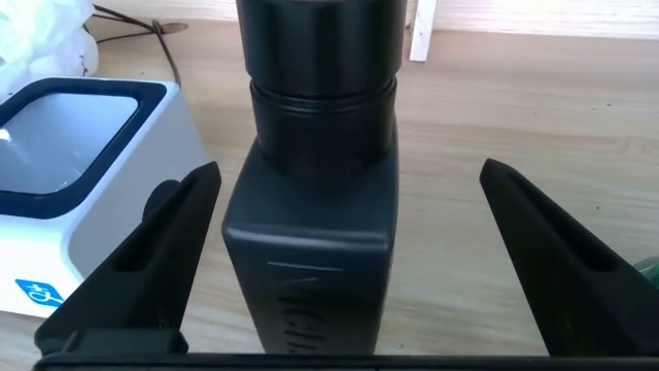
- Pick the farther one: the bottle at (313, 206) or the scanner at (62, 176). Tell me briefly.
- Probably the scanner.
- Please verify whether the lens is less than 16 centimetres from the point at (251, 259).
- yes
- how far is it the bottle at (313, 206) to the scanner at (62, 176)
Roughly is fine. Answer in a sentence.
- The distance is about 15 centimetres.
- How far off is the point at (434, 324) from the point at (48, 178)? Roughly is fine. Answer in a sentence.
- The distance is about 19 centimetres.
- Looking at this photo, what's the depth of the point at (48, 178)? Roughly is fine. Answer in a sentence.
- Its depth is about 15 centimetres.
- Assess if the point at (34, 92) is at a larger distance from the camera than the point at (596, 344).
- yes
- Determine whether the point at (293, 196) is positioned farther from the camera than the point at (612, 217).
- no
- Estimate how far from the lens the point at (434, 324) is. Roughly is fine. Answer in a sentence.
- I'd say 16 centimetres.
